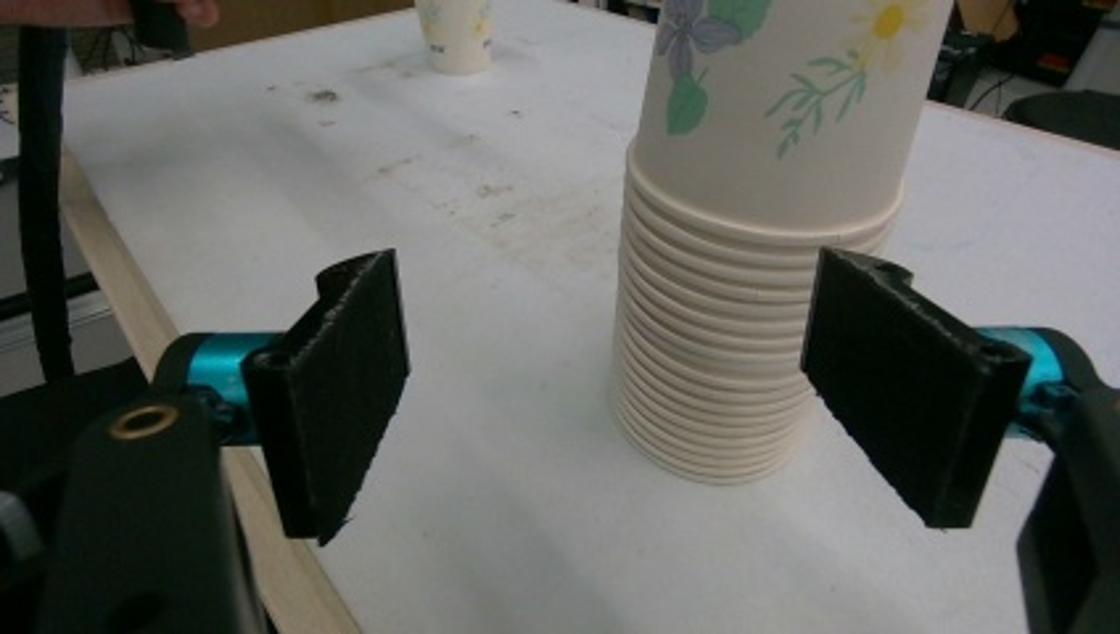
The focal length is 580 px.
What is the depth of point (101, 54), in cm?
172.4
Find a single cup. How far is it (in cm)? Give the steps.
Pixel: (455, 35)
Edge pixels: (423, 38), (490, 38)
Size in pixels = 490 - 423 = 67 px
Physical size ~ 5.4 cm
Depth = focal length * physical size / size in pixels = 580 * 5.4 / 67 = 46.7 cm
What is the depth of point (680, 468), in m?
0.194
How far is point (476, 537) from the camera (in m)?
0.180
